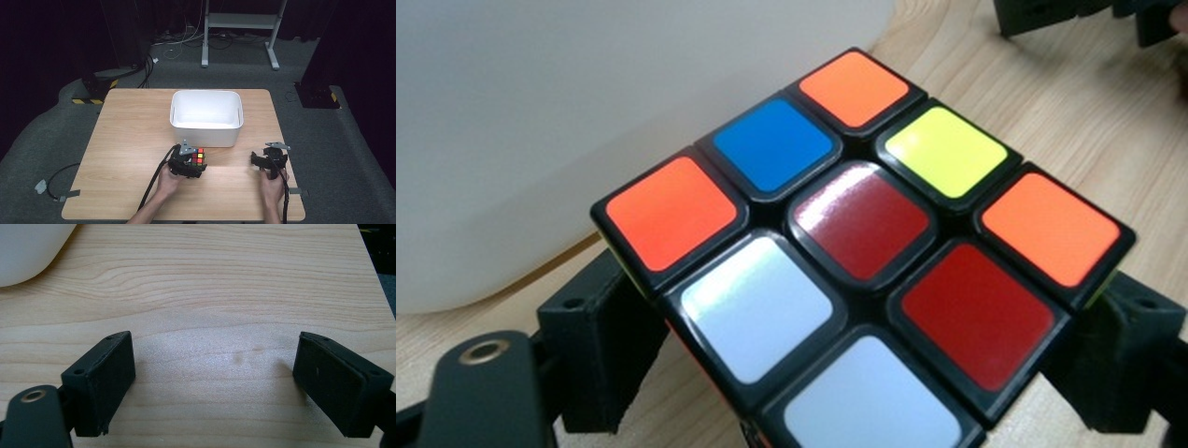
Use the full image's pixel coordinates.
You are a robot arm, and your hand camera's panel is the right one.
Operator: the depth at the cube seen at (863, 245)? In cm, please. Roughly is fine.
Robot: 5 cm, roughly.
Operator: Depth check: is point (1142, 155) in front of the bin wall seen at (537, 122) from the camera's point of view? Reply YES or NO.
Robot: NO
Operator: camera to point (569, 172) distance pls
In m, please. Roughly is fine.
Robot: It's about 0.11 m away.
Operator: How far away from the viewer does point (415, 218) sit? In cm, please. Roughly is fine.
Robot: That's 9 cm.
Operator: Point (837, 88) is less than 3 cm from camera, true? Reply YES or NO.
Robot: NO
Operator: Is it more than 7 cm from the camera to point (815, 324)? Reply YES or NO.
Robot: NO
